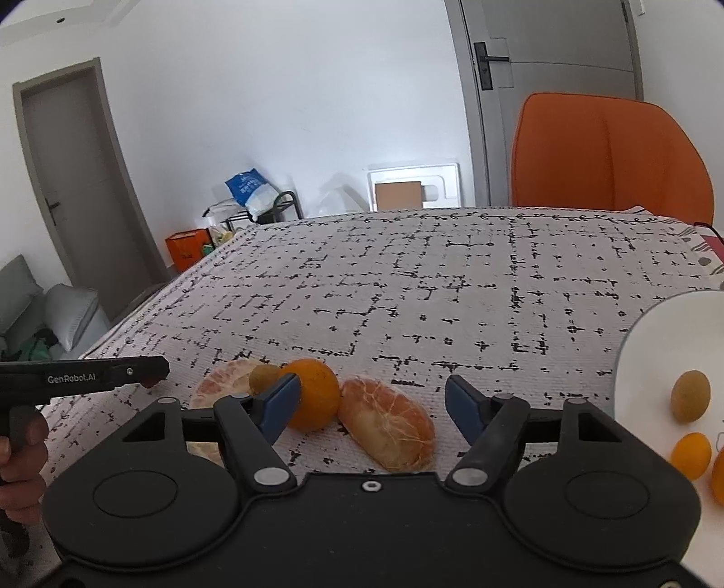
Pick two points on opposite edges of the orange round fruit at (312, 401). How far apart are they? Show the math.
Physical size ≈ 4.0 cm
Edges: (305, 358), (318, 429)
Size in the image = √((318 − 305)² + (429 − 358)²) = 72 px
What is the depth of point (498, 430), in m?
0.07
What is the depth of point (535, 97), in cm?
51.7
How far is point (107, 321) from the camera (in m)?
1.23
